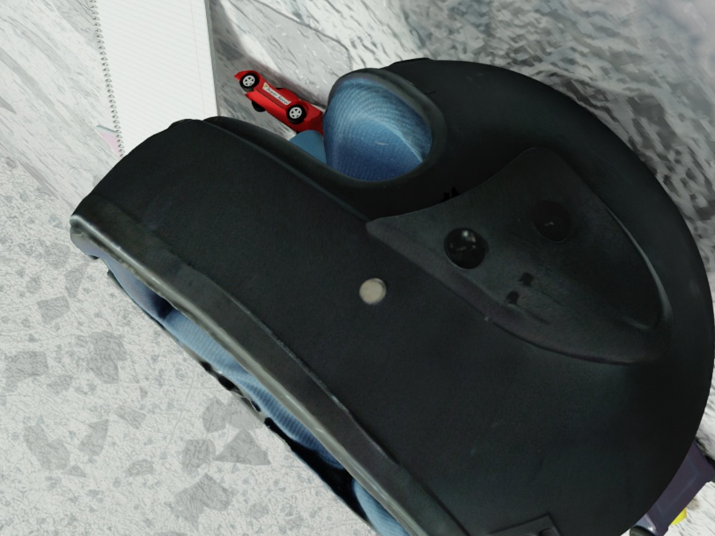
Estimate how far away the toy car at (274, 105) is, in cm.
67.8
